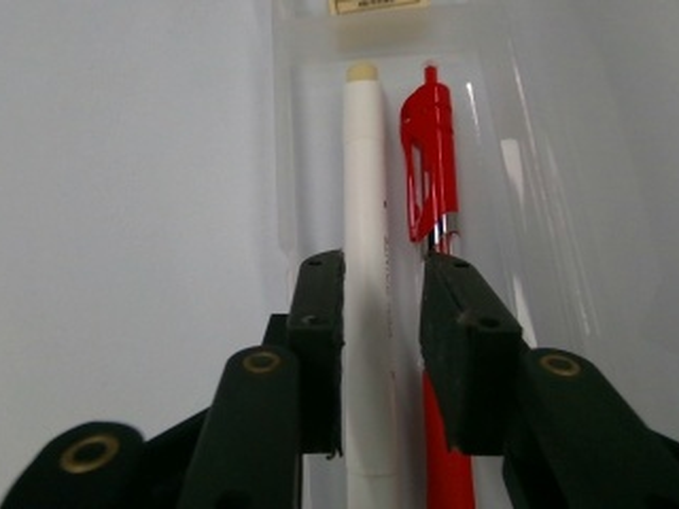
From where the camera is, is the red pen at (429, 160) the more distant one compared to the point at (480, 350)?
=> yes
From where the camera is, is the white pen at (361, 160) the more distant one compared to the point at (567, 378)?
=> yes
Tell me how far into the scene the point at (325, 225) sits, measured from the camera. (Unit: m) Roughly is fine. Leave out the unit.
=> 0.14
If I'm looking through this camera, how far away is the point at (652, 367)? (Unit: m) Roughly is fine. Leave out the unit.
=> 0.13
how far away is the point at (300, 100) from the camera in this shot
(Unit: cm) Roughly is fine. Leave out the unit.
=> 16
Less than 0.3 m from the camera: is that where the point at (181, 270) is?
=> yes
